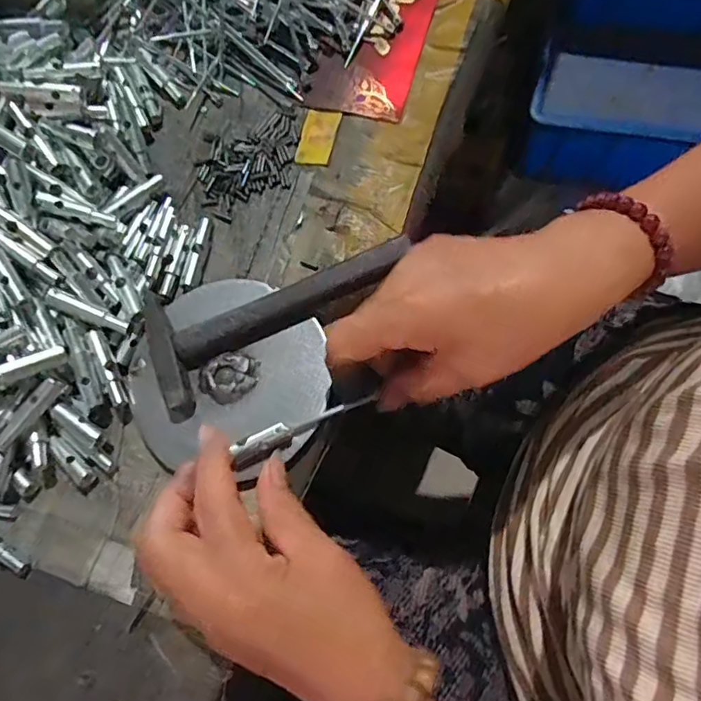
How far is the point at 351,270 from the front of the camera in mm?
334

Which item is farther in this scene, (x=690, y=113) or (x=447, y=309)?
(x=690, y=113)

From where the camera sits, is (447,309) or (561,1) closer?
(447,309)

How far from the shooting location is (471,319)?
25.8 cm

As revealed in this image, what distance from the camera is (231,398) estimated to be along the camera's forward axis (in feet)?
1.077

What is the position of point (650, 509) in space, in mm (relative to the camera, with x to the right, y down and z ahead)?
(142, 76, 254)

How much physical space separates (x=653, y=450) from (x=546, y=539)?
120 millimetres

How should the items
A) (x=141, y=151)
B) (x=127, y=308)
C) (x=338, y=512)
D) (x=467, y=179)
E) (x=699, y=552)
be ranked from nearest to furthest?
(x=699, y=552) → (x=127, y=308) → (x=141, y=151) → (x=338, y=512) → (x=467, y=179)

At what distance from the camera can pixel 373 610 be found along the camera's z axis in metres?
0.259

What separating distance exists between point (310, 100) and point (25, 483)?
0.323m

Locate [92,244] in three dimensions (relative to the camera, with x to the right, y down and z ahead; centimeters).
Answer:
(-16.8, -6.9, 35.4)

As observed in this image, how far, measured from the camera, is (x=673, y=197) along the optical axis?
0.303 metres

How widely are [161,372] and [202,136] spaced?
0.189 metres

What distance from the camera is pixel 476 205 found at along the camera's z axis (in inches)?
36.63

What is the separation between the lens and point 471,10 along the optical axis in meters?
0.406

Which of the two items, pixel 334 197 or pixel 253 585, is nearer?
pixel 253 585

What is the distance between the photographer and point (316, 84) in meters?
0.403

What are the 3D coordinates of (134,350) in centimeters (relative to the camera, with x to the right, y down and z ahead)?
(-13.9, 0.0, 34.7)

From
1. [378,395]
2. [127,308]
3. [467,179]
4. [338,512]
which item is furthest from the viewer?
[467,179]

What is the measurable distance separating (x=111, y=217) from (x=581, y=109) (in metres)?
0.942

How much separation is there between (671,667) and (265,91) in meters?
0.423

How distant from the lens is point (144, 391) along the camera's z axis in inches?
13.44

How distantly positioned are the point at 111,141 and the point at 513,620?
0.426 metres
